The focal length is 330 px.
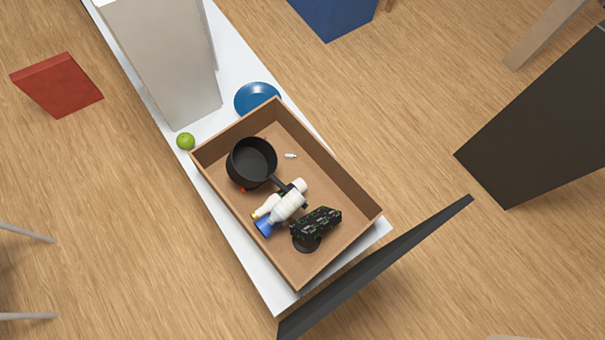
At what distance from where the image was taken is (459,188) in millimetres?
2009

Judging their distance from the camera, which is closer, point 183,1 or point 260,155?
point 183,1

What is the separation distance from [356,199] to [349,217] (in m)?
0.082

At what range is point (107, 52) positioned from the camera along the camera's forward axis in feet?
7.372

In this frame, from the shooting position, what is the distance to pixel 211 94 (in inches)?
51.81

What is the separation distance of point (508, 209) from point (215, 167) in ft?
5.702

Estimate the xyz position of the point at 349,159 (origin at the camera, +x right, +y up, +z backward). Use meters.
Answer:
(0.292, 0.065, -2.041)

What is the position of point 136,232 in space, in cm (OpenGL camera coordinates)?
(-90.3, -34.0, -178.9)

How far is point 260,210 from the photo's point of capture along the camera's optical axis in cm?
115.4

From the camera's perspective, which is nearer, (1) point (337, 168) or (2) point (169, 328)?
(1) point (337, 168)

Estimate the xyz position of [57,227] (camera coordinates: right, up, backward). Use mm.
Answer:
(-1323, -308, -1775)

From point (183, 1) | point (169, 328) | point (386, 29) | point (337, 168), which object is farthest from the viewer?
point (386, 29)

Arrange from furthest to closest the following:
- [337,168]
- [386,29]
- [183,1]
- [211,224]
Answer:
[386,29] > [211,224] > [337,168] > [183,1]

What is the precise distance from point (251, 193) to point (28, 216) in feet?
4.582

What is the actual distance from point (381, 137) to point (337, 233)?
3.461 ft

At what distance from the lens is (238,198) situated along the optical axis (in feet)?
4.171

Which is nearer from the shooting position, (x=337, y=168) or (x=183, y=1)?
(x=183, y=1)

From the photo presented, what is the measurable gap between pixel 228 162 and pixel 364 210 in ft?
1.761

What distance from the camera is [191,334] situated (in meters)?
1.614

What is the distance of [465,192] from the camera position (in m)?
2.001

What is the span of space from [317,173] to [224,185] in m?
0.373

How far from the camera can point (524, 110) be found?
1526 millimetres

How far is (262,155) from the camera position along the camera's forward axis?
1.269 meters
